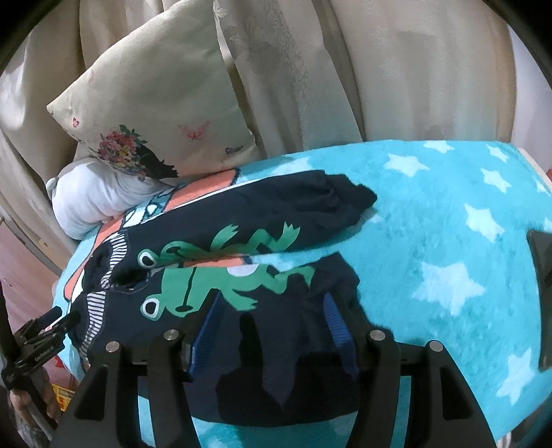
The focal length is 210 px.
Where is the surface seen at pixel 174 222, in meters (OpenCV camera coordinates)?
(-0.114, -0.017, 0.225)

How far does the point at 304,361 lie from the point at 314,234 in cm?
11.1

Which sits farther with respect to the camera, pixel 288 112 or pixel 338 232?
pixel 288 112

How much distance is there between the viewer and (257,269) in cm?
19.2

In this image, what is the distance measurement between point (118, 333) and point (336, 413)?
0.231 m

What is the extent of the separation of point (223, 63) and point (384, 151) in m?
0.247

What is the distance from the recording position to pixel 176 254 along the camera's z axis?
211 mm

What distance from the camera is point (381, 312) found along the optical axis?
14.2 centimetres

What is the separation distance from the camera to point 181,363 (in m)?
0.061

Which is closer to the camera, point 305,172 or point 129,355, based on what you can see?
point 129,355

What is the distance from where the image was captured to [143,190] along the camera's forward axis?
36.1 centimetres

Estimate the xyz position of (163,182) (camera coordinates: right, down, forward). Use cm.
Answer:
(-21.3, -10.6, 36.2)

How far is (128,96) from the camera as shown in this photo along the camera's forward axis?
171mm

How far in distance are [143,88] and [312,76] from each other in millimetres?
214

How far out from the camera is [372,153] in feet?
0.861

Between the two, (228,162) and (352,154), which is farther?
(228,162)

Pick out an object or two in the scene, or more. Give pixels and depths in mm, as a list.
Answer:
- pants (311, 200): 208 mm
- star-printed blanket (431, 224): 171 mm

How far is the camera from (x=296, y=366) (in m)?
0.123
